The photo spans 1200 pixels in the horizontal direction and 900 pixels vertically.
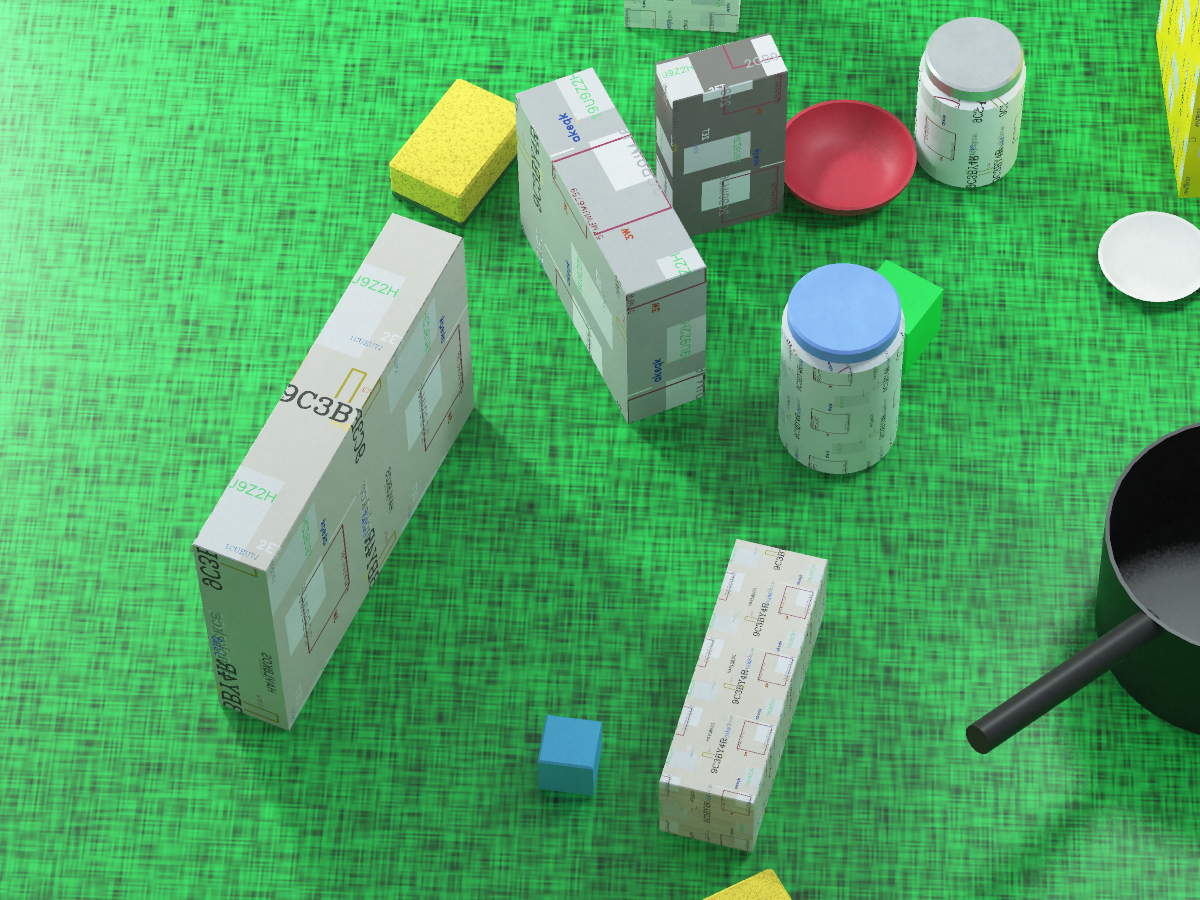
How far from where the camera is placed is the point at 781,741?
288.8cm

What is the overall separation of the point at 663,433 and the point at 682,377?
0.046 metres

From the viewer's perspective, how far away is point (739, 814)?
9.272 ft

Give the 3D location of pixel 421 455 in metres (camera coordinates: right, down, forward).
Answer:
(-0.129, 0.004, 2.999)

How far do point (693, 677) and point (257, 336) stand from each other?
1.572 ft

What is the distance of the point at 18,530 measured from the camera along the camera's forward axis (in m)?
3.027

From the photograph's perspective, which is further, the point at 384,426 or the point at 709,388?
the point at 709,388

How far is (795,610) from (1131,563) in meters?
0.267

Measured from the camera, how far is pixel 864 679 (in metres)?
2.944

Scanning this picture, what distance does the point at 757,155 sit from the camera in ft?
10.225

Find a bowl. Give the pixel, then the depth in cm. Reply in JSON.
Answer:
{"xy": [1152, 256], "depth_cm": 315.1}

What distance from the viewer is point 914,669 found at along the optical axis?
294.8cm

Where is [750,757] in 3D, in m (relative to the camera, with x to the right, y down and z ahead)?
(0.103, 0.210, 2.830)

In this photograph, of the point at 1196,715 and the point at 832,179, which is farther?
the point at 832,179

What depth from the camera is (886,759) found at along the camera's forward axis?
2907 millimetres

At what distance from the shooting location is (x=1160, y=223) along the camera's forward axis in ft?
10.364

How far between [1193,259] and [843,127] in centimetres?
29.1
